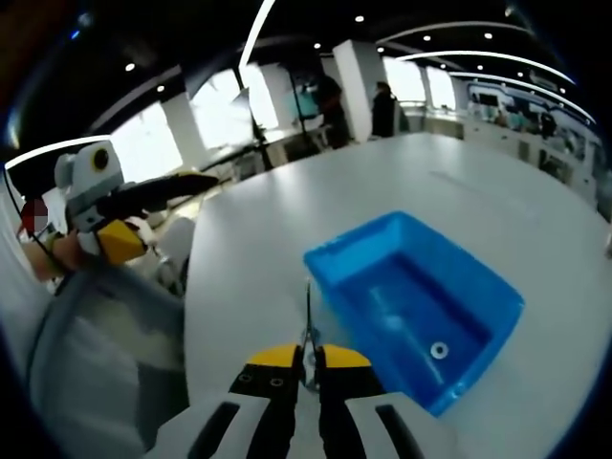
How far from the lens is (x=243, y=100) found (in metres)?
0.634

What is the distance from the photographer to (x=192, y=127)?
280.6 cm

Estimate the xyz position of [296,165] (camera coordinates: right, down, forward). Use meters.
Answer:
(-0.040, -0.281, 0.676)

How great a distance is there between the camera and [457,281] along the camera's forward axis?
0.495ft

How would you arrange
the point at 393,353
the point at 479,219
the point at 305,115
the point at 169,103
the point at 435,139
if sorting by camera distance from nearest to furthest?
the point at 393,353, the point at 479,219, the point at 435,139, the point at 305,115, the point at 169,103

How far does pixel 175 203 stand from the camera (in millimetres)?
3408

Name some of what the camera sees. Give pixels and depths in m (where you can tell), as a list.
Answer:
- tweezers (308, 316)
- blue container (356, 251): 0.204 m

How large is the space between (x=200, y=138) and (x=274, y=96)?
1.606 m

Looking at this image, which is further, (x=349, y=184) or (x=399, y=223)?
(x=349, y=184)

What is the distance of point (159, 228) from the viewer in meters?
2.864

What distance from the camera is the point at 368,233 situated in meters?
0.203

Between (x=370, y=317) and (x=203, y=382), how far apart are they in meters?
0.179

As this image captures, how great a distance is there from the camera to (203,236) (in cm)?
40.5

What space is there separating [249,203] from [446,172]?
20.07 inches

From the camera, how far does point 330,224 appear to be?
32.2 cm

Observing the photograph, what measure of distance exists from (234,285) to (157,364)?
0.501 ft

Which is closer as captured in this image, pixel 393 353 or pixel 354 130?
pixel 393 353

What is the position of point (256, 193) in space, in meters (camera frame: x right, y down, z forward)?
(-0.141, -0.142, 0.532)
